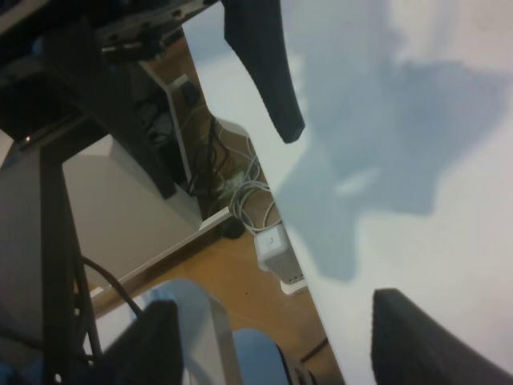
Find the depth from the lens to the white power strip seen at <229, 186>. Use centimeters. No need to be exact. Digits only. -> 153
